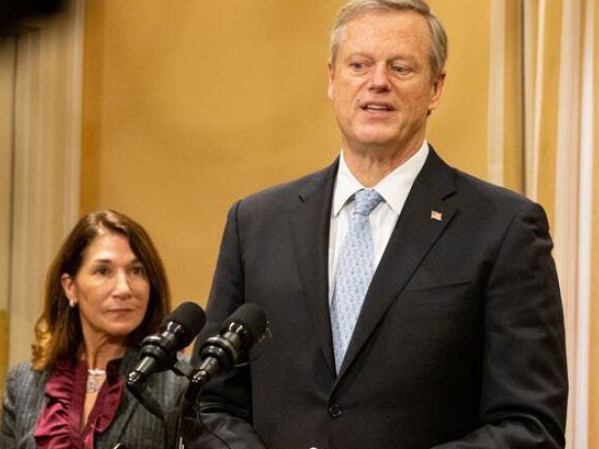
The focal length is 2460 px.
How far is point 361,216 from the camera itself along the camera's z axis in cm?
479

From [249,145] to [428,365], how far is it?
6.22 metres

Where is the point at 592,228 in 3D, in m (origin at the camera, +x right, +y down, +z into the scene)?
(0.98, 0.01, 8.21)

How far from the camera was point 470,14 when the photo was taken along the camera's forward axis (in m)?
9.38

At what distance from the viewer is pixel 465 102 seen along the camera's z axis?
9385 mm

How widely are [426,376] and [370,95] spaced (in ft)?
1.94

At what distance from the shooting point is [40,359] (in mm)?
6801

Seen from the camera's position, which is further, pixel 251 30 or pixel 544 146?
pixel 251 30

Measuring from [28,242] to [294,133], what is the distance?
1259 millimetres

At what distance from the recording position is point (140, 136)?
10775 mm

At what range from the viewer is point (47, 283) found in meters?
7.13

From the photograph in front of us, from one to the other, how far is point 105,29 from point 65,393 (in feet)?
14.0

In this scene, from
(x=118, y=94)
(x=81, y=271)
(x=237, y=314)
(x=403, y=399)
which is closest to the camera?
(x=237, y=314)

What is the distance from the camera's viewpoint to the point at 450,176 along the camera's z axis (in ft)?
16.1

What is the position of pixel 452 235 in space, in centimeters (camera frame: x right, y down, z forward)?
(29, 2, 467)

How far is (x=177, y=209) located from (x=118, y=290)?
3.97m

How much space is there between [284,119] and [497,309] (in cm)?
610

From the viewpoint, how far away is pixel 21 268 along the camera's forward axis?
31.9 feet

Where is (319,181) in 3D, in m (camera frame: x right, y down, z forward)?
(0.04, -0.09, 4.94)

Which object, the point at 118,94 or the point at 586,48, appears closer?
the point at 586,48

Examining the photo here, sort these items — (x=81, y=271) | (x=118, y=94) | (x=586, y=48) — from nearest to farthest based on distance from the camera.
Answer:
(x=81, y=271)
(x=586, y=48)
(x=118, y=94)

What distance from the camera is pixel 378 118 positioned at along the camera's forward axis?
4.74 meters

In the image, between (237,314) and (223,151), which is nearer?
(237,314)
